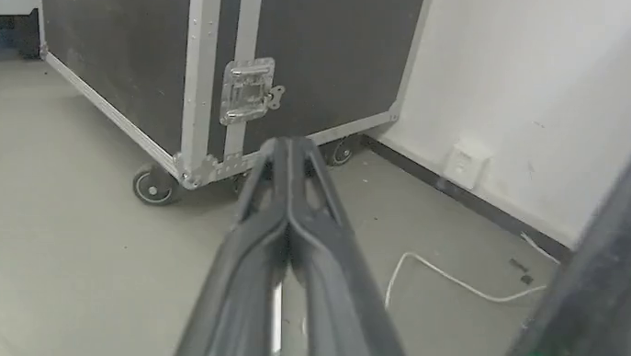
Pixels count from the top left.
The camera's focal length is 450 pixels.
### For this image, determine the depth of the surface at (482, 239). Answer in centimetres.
118.5 centimeters

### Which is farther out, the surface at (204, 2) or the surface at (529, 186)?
The surface at (529, 186)

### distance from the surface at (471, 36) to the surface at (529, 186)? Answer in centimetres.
40.3 centimeters

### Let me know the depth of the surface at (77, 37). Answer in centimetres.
107.1 centimeters

